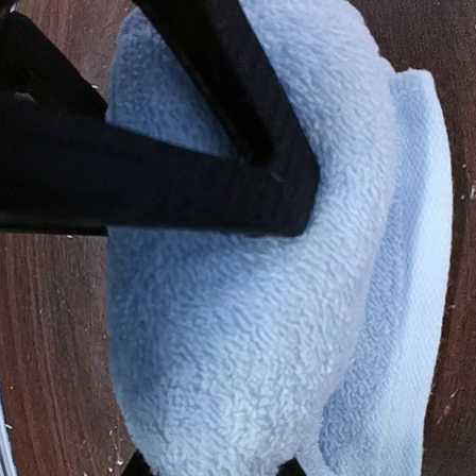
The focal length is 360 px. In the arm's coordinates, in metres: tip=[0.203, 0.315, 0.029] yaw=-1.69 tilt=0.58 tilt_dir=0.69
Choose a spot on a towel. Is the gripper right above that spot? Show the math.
Towel: pixel (265, 351)
Where the gripper would land: (242, 414)
Offset right in the picture ≈ 0.022 m
Offset up in the picture ≈ 0.038 m
Picture right, in the arm's axes = (cos(yaw), sin(yaw)) = (cos(-1.69), sin(-1.69)) = (-0.119, -0.993)
Picture up, in the arm's axes = (-sin(yaw), cos(yaw)) = (0.993, -0.119)
Move = offset right × picture right + offset up × picture up = 0.022 × (-0.119, -0.993) + 0.038 × (0.993, -0.119) = (0.035, -0.026) m
Target = tip + move = (0.203, 0.315) + (0.035, -0.026) = (0.238, 0.289) m
Length of the move = √(0.035² + (-0.026)²) = 0.044 m
Lined up (within 0.02 m)? 0.044 ≥ 0.02, so no
